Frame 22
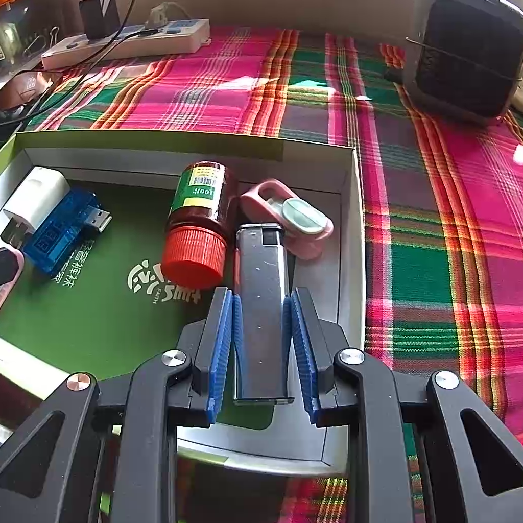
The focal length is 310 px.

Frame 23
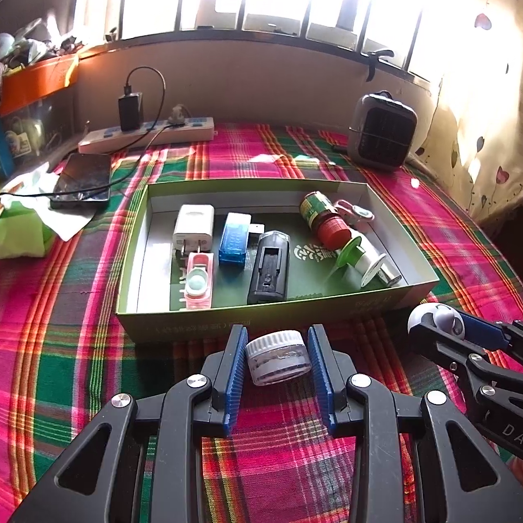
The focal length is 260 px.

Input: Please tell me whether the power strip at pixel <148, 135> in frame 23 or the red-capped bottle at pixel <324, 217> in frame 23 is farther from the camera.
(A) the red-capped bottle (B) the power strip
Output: (B) the power strip
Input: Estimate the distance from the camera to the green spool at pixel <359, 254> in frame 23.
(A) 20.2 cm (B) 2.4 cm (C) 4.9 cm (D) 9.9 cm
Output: (A) 20.2 cm
